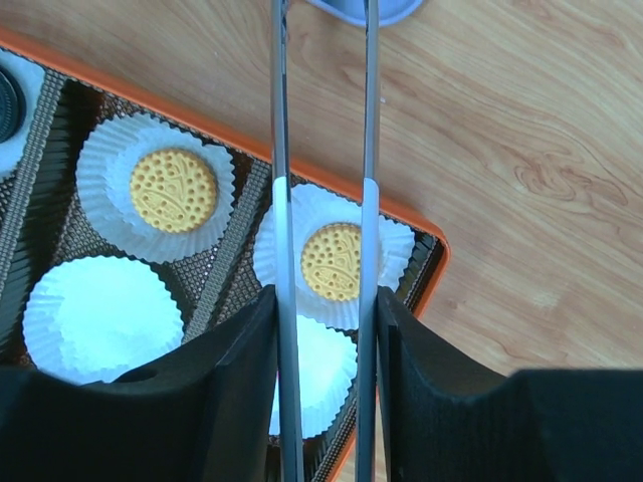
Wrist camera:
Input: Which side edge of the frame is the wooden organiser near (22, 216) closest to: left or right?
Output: Left.
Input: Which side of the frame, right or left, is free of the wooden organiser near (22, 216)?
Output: Right.
